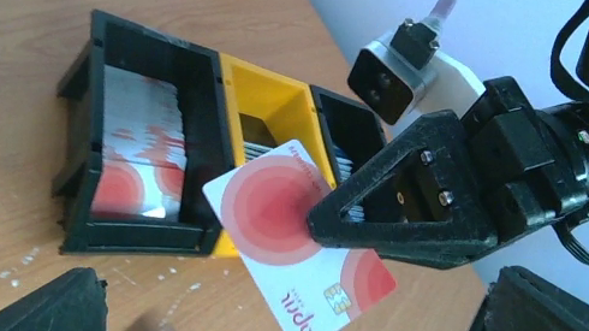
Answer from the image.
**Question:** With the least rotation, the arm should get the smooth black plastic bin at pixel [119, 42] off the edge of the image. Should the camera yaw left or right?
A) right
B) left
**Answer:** A) right

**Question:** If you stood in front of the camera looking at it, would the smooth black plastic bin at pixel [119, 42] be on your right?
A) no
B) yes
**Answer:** B) yes

